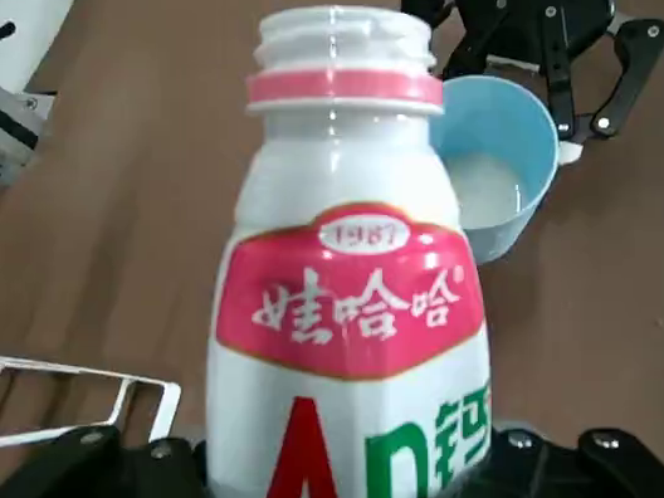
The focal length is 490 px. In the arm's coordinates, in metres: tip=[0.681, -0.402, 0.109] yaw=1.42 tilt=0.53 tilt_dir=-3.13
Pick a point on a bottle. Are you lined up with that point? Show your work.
Bottle: at (348, 338)
Spot straight below the gripper: (378, 390)
Gap right in the image ≈ 0.008 m (measured in the arm's xy plane; from this camera angle, the point appears left of the landing spot)
Gap up in the image ≈ 0.002 m
Image right, in the arm's axes = (cos(yaw), sin(yaw)) = (cos(1.42), sin(1.42)) = (0.150, 0.989)
Image up, in the arm's axes = (-sin(yaw), cos(yaw)) = (-0.989, 0.150)
Move = gap right * image right + gap up * image up = 0.008 * (0.150, 0.989) + 0.002 * (-0.989, 0.150) = (-0.001, 0.008) m
Target = tip + move = (0.681, -0.402) + (-0.001, 0.008) = (0.680, -0.394) m
Distance to move = sqrt((-0.001)^2 + 0.008^2) = 0.008 m
Lined up (within 0.02 m)? 0.008 < 0.02, so yes
